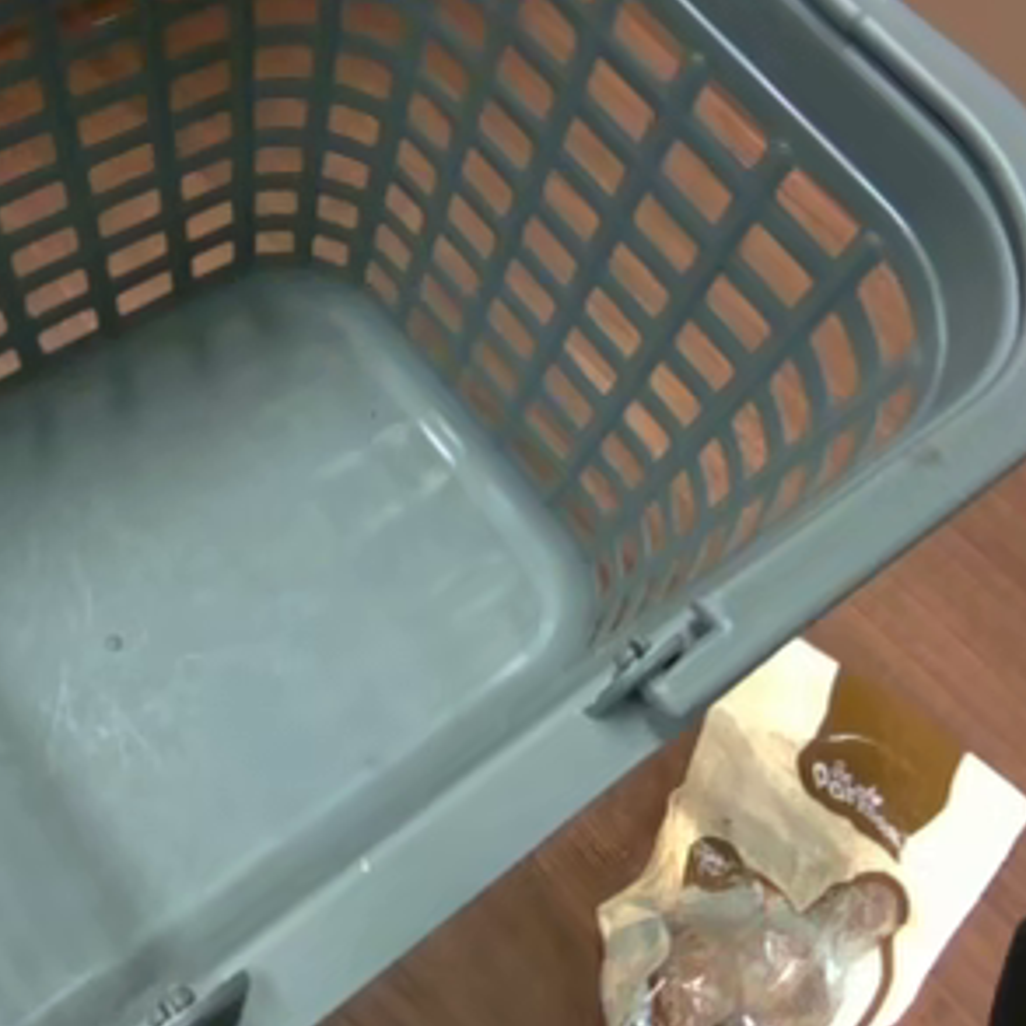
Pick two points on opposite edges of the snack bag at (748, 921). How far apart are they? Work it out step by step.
Physical span ≈ 12.0 cm
Edges: (650, 862), (898, 1013)
Apparent span = √((898 − 650)² + (1013 − 862)²) = 290 px
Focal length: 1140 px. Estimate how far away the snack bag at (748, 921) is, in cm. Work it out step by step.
Depth = focal length × physical span / apparent span = 1140 × 12.0 / 290 = 47.2 cm
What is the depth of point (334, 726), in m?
0.45
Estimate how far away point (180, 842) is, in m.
0.42
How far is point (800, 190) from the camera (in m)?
0.30
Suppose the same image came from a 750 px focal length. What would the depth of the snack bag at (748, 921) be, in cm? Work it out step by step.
Depth = focal length × physical span / apparent span = 750 × 12.0 / 290 = 31.0 cm
